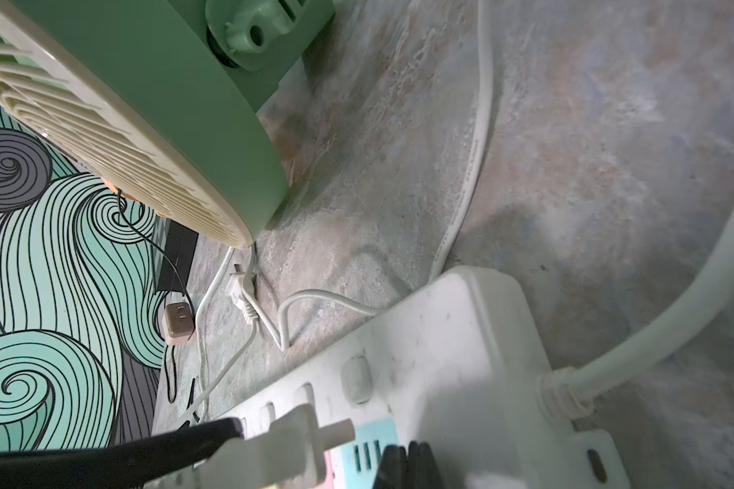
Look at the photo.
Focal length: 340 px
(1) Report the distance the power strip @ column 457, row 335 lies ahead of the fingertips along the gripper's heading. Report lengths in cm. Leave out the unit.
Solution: 0.9
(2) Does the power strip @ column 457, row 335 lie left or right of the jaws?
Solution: right
